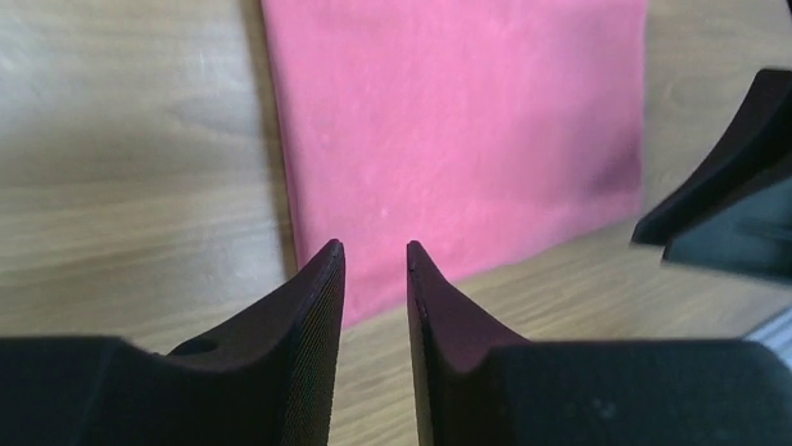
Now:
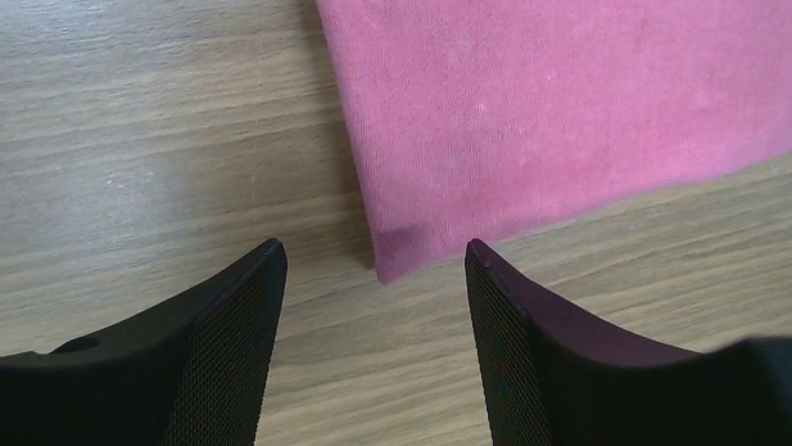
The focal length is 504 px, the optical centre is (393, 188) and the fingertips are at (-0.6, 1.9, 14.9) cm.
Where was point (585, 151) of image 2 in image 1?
[447, 243]
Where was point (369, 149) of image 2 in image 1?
[314, 238]
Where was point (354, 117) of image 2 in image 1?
[307, 215]
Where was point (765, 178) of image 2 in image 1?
[555, 265]
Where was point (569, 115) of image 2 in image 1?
[436, 219]
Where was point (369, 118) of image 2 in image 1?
[316, 216]
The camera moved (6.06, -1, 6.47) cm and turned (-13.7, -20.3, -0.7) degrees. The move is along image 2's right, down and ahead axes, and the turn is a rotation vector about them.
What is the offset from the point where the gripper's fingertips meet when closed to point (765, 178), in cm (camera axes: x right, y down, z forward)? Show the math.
Match in image 1: (555, 265)
Lens distortion: too large to triangulate
Depth ≈ 21.8 cm
Right of the camera ≈ 16.3 cm
Down from the camera ≈ -0.5 cm
Offset = (right, down, depth) - fingertips = (16.3, -0.5, 21.8) - (-0.6, 1.9, 14.9) = (16.9, -2.4, 6.9) cm
Between the fingers? no
